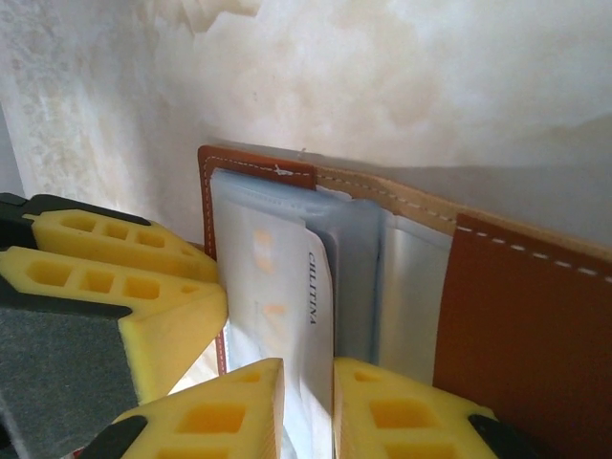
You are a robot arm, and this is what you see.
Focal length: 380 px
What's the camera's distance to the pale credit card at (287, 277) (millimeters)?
About 94mm.

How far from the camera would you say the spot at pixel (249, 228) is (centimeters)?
10.5cm.

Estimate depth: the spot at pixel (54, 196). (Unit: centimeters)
I'd say 13.6cm.

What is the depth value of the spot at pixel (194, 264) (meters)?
Roughly 0.133m.

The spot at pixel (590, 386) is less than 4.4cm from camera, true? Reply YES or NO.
NO.

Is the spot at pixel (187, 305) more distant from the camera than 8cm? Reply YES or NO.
YES.

